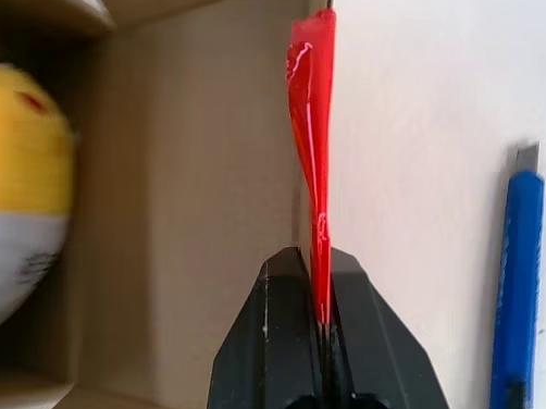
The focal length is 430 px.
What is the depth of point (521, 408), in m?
0.158
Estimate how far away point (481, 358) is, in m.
0.165
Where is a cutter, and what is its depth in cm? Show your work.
Pixel: (515, 311)
Opposite edges: (496, 310), (537, 312)
Apparent size = sqrt((537 - 496)^2 + (312 - 310)^2) = 41 px
Physical size: about 1.5 cm
Distance from the camera = focal length * physical size / apparent size = 430 * 1.5 / 41 = 15.7 cm
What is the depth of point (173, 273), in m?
0.166
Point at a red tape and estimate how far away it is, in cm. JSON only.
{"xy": [312, 148], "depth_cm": 6.9}
